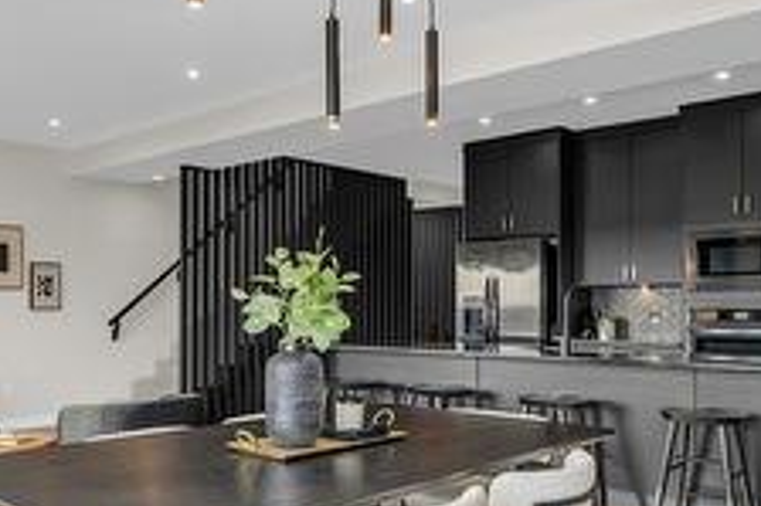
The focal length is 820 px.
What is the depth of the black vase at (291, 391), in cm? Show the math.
Endpoints: (297, 346), (296, 448)
True span ≈ 33.6 cm
Apparent span = sqrt((297 - 296)^2 + (448 - 346)^2) = 102 px
Depth = focal length * true span / apparent span = 820 * 33.6 / 102 = 270.1 cm
